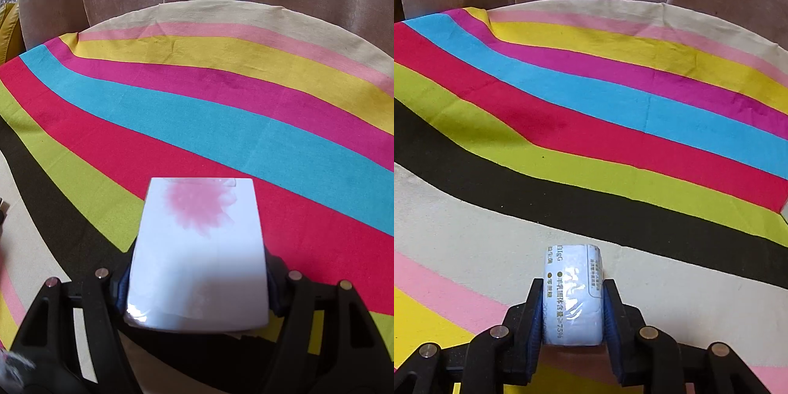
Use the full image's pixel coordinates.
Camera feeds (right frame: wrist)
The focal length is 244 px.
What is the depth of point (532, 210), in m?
0.172
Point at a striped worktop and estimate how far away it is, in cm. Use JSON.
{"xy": [420, 195], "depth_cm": 17.2}
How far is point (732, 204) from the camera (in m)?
0.178
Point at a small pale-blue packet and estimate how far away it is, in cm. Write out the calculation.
Location: (572, 297)
Edges: (543, 295), (602, 295)
Size in the image = 602 - 543 = 59 px
Actual size ≈ 2.6 cm
Distance = focal length · actual size / size in the image = 244 · 2.6 / 59 = 10.8 cm
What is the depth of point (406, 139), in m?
0.168
